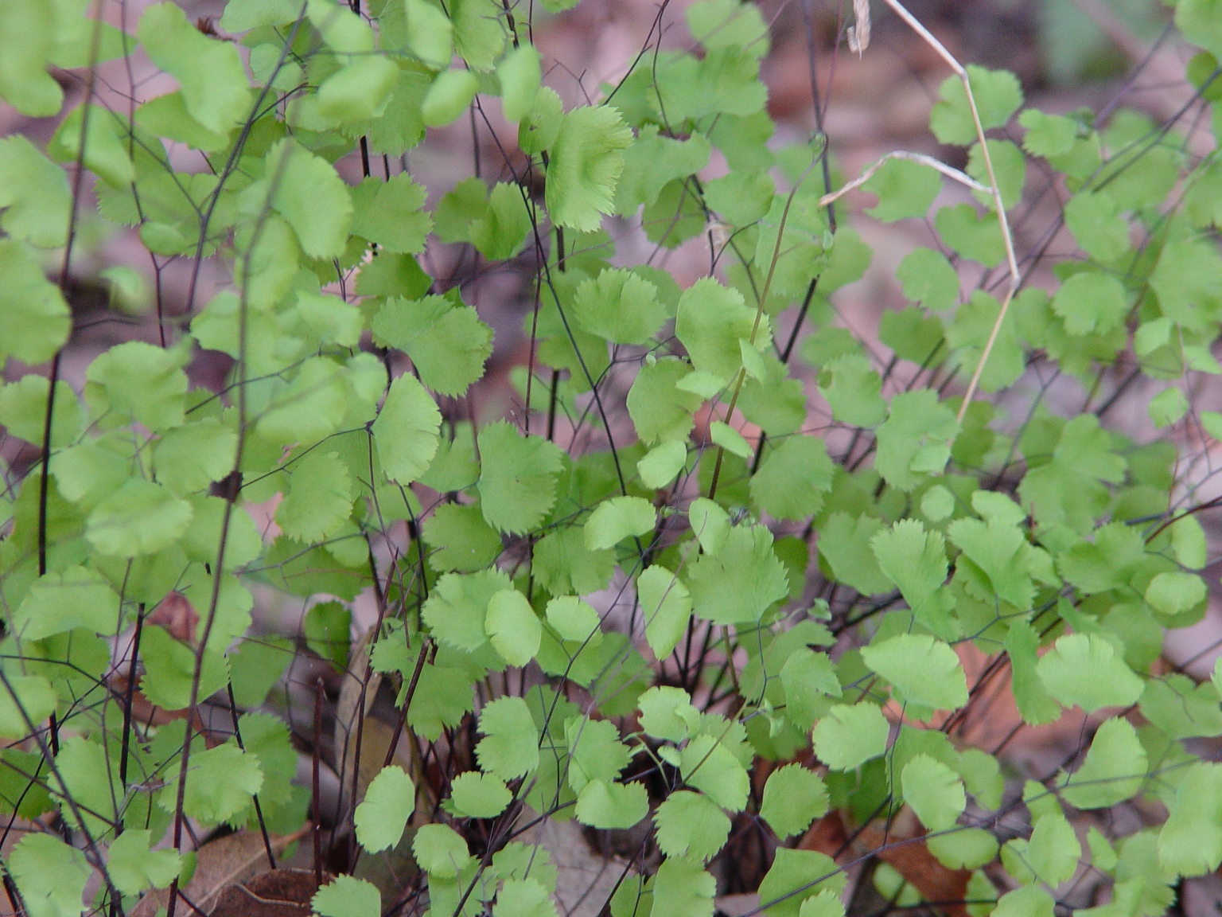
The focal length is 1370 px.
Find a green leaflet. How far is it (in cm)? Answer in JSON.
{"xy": [585, 166], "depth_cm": 14.0}
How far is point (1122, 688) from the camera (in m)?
0.142
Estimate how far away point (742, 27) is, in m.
0.171
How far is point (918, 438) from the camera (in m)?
0.169
